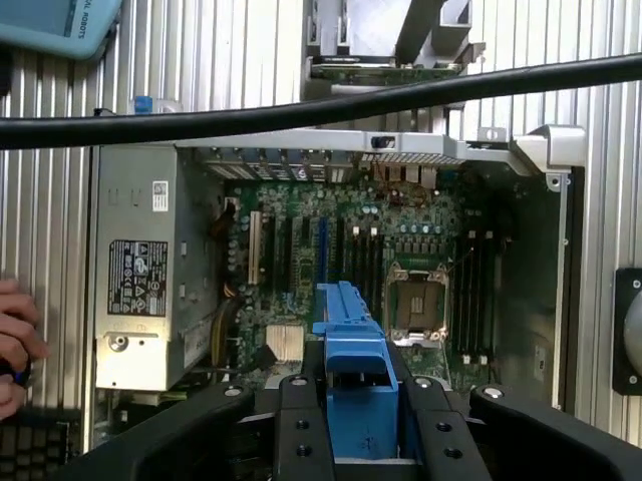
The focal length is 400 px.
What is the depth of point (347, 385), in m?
0.12
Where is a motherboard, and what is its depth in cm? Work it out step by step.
Pixel: (399, 232)
Edge pixels: (223, 270), (491, 281)
Apparent size = sqrt((491 - 223)^2 + (281 - 270)^2) = 268 px
Actual size: about 32.4 cm
Distance = focal length * actual size / apparent size = 400 * 32.4 / 268 = 48.4 cm
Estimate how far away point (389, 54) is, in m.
0.49
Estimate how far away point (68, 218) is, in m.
0.51
